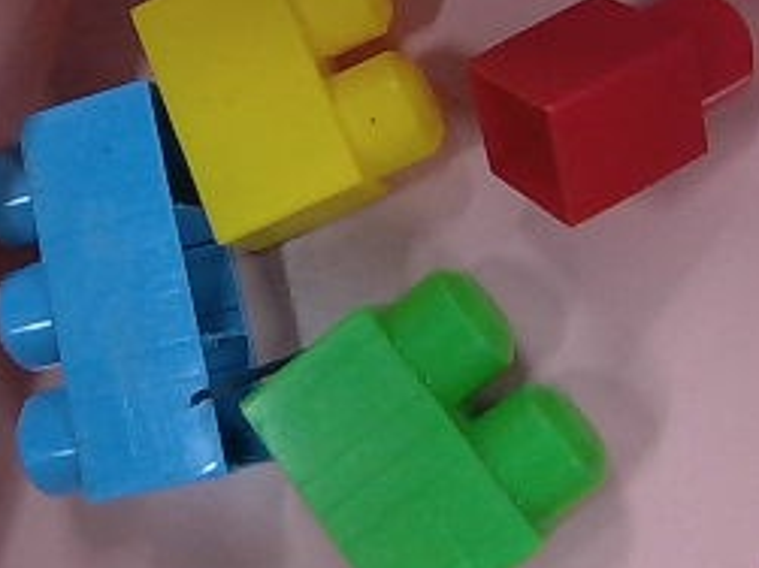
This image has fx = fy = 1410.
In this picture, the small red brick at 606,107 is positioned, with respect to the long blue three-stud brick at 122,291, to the right.
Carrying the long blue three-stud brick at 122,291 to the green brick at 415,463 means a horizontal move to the right in the frame.
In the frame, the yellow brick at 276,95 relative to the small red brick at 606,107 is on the left.
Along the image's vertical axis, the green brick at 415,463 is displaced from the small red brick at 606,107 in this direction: down.
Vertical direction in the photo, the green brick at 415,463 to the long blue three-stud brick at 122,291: up.
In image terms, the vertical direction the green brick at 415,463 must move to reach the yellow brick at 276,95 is up.
